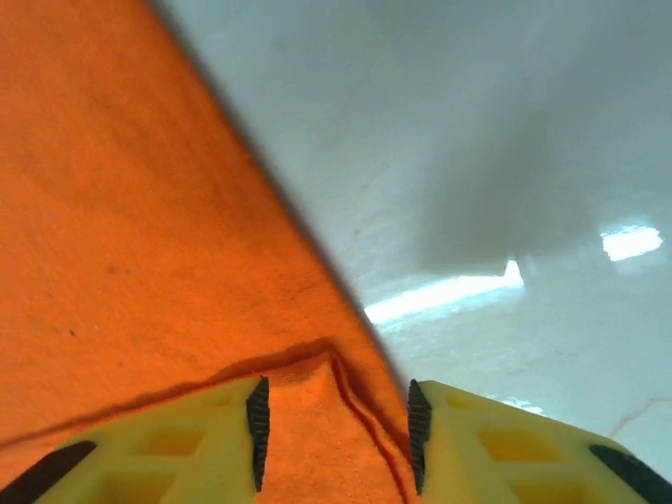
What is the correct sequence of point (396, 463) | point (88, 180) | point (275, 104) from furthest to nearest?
point (396, 463) → point (88, 180) → point (275, 104)

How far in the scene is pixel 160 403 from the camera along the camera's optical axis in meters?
0.17

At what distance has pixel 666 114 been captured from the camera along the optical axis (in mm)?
77

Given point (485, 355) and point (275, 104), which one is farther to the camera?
point (485, 355)

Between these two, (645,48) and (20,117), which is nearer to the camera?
(645,48)

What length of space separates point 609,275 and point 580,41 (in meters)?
0.05

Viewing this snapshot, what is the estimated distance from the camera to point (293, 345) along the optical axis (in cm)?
13.2

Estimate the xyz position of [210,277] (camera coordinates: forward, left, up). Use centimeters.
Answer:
(12.5, 3.7, -0.8)

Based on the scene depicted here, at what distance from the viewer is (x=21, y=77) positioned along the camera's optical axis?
10.4cm

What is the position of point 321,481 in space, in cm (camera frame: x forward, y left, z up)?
(16.5, 0.5, -9.2)

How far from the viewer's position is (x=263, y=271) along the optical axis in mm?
119

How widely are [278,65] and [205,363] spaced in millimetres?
104

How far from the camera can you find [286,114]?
94mm

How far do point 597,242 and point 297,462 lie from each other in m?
0.13

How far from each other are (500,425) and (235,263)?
0.08m

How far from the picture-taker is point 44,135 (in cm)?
11.2

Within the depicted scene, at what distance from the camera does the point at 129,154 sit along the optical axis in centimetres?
10.9
